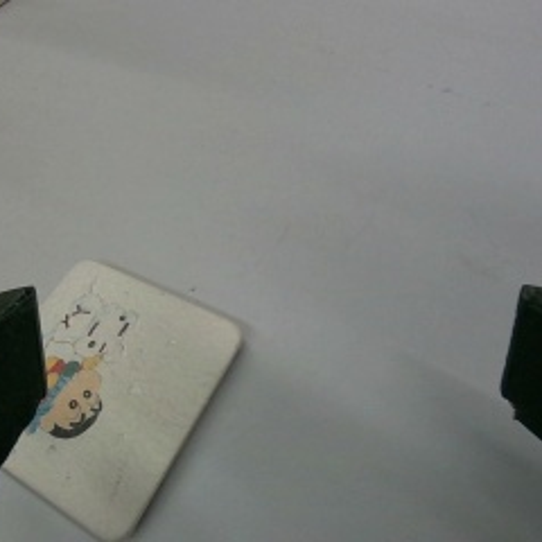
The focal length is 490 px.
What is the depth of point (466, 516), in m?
0.101
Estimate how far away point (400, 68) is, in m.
0.183
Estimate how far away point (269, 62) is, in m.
0.197
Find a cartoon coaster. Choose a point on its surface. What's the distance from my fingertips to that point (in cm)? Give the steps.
Where the fingertips would meet: pixel (265, 308), depth: about 11.2 cm
Cartoon coaster: pixel (138, 348), depth: about 13.1 cm
Forward = object depth - fingertip depth = 13.1 - 11.2 = 1.9 cm
Right of the fingertips: about -3.2 cm
Down from the fingertips: about 1.2 cm
Distance = sqrt(forward^2 + right^2 + down^2) = sqrt(1.9^2 + (-3.2)^2 + 1.2^2) = 3.9 cm
